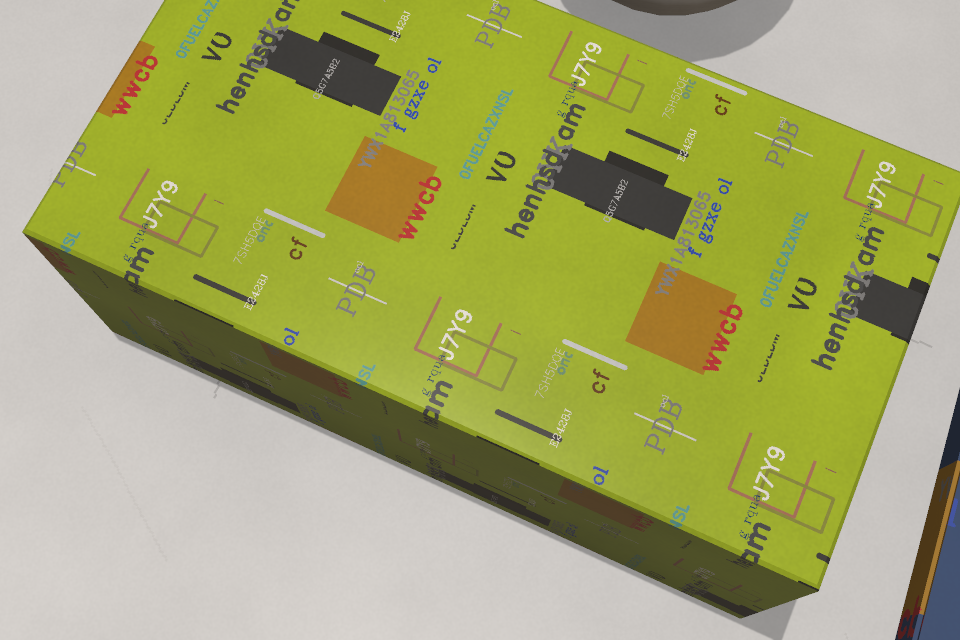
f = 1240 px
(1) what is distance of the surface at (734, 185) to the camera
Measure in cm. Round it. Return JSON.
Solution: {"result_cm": 24}
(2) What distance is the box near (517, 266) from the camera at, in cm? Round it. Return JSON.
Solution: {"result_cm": 23}
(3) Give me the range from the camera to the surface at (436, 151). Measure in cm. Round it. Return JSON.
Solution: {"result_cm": 24}
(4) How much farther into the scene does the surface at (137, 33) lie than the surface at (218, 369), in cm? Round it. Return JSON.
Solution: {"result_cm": 4}
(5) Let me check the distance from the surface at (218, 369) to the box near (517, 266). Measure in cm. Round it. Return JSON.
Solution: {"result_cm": 8}
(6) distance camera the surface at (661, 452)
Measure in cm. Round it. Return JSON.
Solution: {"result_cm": 22}
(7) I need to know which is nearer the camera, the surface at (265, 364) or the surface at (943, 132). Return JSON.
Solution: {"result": "surface at (265, 364)"}
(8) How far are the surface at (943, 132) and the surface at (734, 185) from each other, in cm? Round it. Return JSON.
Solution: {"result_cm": 10}
